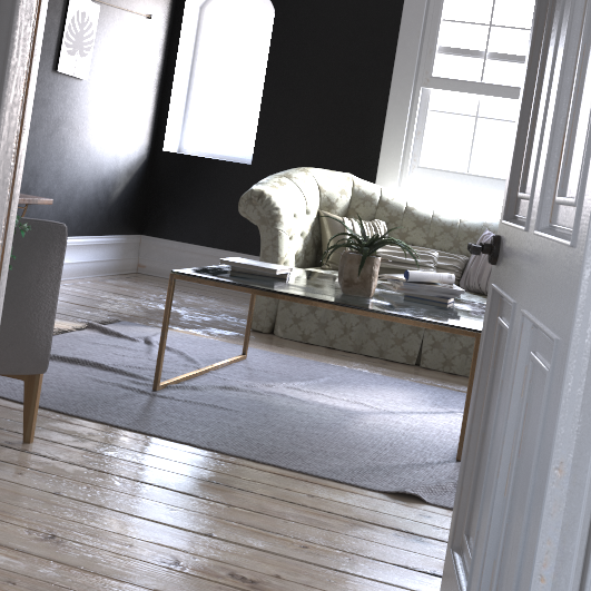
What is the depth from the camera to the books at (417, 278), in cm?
501.4
